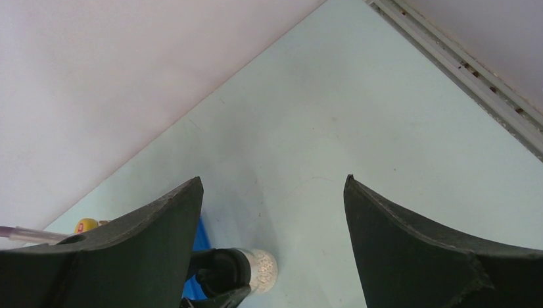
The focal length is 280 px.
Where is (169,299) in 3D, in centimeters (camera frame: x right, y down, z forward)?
(-3.7, 5.2, 10.2)

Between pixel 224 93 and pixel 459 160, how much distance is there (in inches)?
17.86

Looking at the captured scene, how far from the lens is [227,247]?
500 millimetres

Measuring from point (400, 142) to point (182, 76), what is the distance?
1.419ft

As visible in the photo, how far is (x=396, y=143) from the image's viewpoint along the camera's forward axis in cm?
42.3

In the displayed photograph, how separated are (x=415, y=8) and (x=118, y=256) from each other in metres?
0.61

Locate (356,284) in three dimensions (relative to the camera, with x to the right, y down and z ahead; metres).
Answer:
(0.118, 0.181, 0.389)

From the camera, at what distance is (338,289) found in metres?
0.40

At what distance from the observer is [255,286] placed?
36.2 cm

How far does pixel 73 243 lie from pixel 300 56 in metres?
0.54

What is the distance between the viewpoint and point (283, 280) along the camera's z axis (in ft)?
1.44

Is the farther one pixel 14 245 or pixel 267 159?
pixel 14 245

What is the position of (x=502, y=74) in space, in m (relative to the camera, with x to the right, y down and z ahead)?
(0.344, -0.119, 0.413)

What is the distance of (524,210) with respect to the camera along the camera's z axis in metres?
0.33

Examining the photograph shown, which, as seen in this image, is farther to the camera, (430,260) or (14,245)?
(14,245)

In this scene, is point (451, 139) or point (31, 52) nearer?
point (451, 139)

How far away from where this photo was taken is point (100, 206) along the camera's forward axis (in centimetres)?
69.6

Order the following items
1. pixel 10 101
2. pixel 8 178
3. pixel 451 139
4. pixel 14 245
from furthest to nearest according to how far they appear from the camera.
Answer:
pixel 14 245, pixel 8 178, pixel 10 101, pixel 451 139

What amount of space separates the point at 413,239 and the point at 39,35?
0.56 meters

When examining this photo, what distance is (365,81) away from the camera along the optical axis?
1.566 ft

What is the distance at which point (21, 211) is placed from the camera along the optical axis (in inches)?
27.50

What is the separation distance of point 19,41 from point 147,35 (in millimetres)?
179

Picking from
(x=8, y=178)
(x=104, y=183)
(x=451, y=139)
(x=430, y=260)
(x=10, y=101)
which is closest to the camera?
(x=430, y=260)
